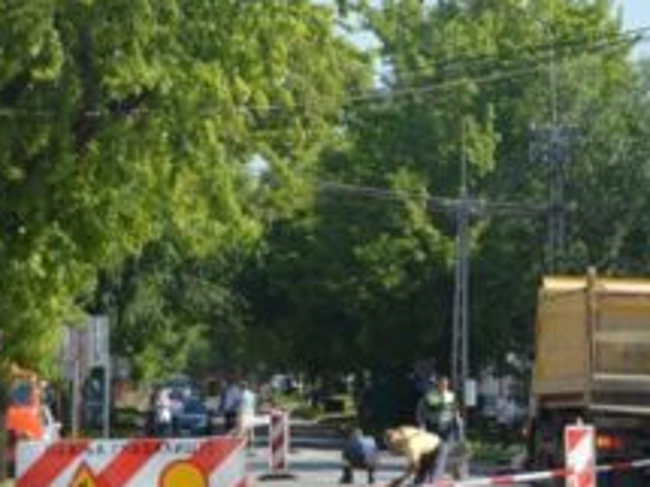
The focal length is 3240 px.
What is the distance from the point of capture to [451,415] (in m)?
46.5

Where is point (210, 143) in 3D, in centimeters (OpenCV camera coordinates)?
(-156, -136, 4417)

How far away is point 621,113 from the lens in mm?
73851

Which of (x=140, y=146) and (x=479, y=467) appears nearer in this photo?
(x=140, y=146)

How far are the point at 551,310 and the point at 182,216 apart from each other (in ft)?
35.1

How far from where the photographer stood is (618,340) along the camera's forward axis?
34204 mm

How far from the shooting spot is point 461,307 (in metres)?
74.9

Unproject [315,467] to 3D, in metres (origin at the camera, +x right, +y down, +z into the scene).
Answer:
(-0.19, 4.66, 67.65)

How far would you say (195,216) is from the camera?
151 feet

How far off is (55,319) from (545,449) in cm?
1168

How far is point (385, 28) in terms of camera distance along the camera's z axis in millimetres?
48468

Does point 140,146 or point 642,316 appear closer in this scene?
point 642,316

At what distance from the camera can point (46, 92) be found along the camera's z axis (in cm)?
4369

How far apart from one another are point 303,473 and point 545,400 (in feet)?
88.0

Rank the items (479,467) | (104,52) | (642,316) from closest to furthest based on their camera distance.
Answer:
1. (642,316)
2. (104,52)
3. (479,467)

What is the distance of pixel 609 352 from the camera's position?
3412 cm

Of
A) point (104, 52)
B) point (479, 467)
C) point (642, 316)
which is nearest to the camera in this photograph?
point (642, 316)

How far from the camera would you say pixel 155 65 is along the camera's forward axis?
140 ft

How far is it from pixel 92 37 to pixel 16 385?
8280 millimetres

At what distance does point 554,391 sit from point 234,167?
11.4m

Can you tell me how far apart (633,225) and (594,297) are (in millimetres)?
38896

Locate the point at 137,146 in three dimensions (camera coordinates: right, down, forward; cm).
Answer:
(-252, -130, 4370)

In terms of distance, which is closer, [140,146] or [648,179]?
[140,146]
